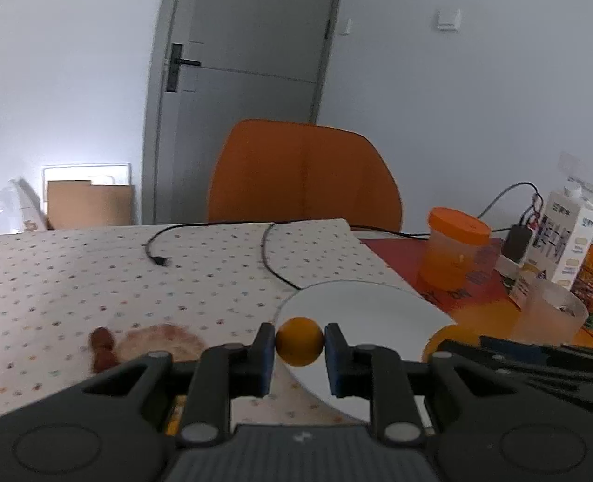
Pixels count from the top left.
The vector from the spot at pixel <312, 307> to the small orange fruit at <300, 341> has a length of 223 mm.
Of the spot at pixel <131, 248> and the small orange fruit at <300, 341>, the one nearer the lens is the small orange fruit at <300, 341>.
The spot at pixel <157, 105> and the spot at pixel <312, 307> differ in depth, and the closer of them is the spot at pixel <312, 307>.
By my estimate, the spot at pixel <68, 156> is 1372 mm from the camera.
A straight line from the spot at pixel <68, 156> to the spot at pixel <223, 374> would be 1739 mm long.
The spot at pixel <47, 48> and the spot at pixel <378, 399> sit about 1816 mm from each other.
Along the camera's viewing axis, the spot at pixel <47, 48> is 1099 mm out.
The spot at pixel <223, 374> is at a depth of 84 mm.
